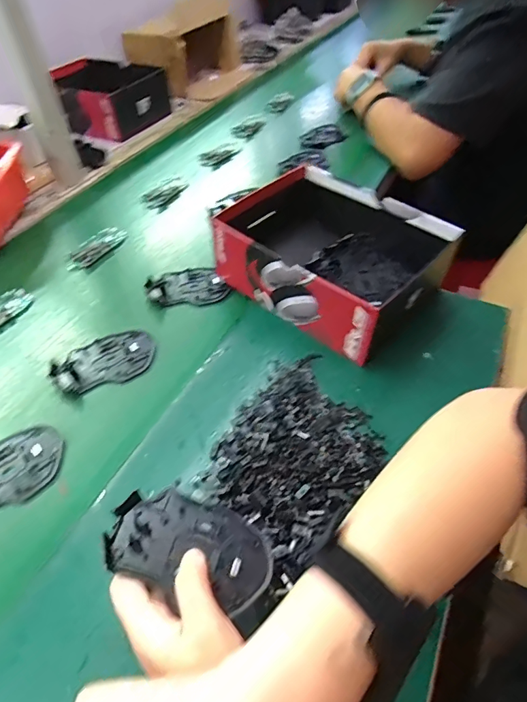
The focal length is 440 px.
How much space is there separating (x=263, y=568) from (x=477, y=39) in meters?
0.94

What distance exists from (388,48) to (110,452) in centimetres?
105.2

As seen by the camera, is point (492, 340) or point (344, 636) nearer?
point (344, 636)

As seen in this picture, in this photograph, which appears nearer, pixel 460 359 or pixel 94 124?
pixel 460 359

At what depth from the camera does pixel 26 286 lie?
0.64 meters

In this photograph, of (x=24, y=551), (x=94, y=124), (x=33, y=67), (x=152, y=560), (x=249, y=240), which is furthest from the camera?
(x=94, y=124)

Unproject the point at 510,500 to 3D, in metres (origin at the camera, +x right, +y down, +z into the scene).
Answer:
(0.129, 0.078, 0.231)

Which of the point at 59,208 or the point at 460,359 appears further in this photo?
the point at 59,208

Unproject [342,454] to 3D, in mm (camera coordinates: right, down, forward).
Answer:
(74, 97, 416)

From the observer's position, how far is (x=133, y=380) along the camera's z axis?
19.43 inches

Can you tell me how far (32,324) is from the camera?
22.02 inches

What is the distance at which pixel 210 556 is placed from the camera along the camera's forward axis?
12.49 inches

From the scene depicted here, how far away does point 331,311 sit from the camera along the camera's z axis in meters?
0.48

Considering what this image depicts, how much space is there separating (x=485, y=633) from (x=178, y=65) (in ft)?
3.64

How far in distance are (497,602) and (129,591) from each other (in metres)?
0.36

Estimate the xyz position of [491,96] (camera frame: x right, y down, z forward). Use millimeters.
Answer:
(423, -472, 823)

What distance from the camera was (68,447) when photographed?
436 mm

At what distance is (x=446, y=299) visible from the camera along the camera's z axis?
533 mm

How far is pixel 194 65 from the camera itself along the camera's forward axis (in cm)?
113.6

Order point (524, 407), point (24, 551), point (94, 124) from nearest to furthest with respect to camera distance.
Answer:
point (524, 407)
point (24, 551)
point (94, 124)

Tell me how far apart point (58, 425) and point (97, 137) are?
2.284ft

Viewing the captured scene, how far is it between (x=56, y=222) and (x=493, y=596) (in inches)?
32.60

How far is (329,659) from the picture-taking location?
205mm
